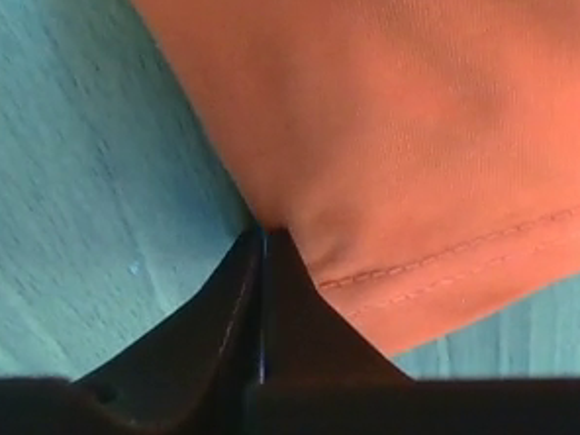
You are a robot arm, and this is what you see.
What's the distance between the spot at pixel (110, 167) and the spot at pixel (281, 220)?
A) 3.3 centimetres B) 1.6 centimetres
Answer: A) 3.3 centimetres
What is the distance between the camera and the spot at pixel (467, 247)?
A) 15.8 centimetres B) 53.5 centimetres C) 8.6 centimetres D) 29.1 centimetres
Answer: A) 15.8 centimetres
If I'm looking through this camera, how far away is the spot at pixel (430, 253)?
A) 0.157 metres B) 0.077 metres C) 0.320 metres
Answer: A) 0.157 metres
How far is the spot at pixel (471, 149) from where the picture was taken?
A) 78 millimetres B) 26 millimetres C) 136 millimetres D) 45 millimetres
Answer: C) 136 millimetres
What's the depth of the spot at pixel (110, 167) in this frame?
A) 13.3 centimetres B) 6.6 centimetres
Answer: A) 13.3 centimetres
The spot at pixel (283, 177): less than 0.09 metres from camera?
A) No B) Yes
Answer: A) No
